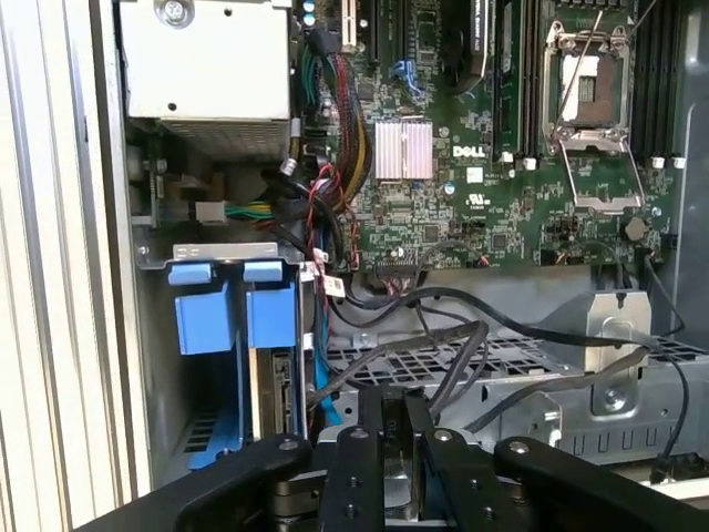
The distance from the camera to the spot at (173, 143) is 206 millimetres.
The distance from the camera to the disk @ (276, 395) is 206 millimetres.
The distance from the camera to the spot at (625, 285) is 382 millimetres.
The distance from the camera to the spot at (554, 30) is 339 millimetres.
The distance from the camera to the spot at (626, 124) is 359 millimetres.
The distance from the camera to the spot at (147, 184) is 193 millimetres.
